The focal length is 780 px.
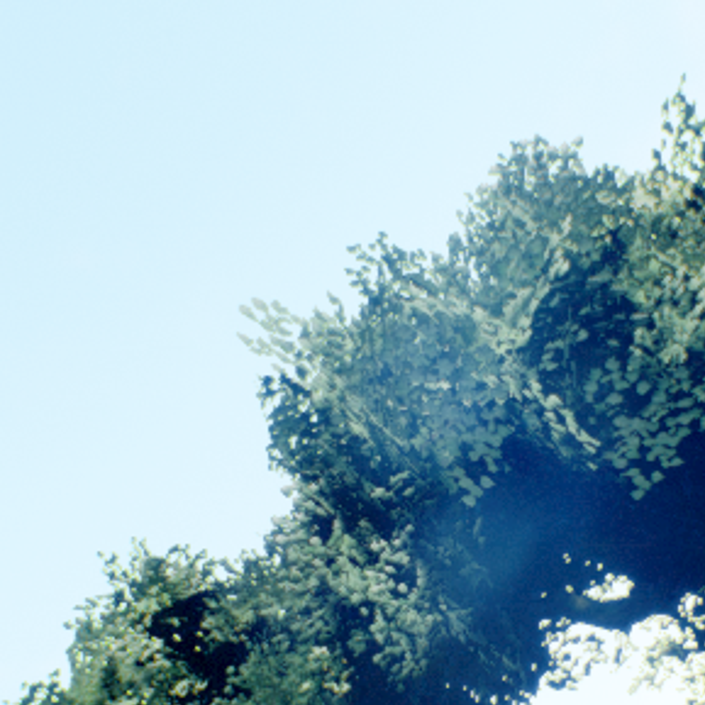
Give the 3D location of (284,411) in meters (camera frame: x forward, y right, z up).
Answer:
(24.95, -2.01, -2.04)

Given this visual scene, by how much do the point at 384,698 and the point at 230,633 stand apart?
28.6 feet

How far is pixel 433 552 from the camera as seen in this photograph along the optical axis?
828 inches

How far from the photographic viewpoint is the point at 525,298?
16815 mm

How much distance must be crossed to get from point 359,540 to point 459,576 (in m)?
3.13

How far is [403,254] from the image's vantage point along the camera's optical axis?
3128 centimetres

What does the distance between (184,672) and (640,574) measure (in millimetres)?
25108

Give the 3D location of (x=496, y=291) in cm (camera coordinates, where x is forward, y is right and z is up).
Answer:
(1754, 328, 122)

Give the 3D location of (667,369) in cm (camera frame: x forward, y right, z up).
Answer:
(1653, 694, -44)

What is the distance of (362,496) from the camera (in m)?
23.1

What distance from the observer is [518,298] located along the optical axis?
678 inches

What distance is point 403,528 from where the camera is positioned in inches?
867

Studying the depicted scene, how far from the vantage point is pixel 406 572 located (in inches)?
839

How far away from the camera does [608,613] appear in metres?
23.9

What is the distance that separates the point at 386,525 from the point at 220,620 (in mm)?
17885

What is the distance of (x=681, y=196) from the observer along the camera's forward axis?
23037mm
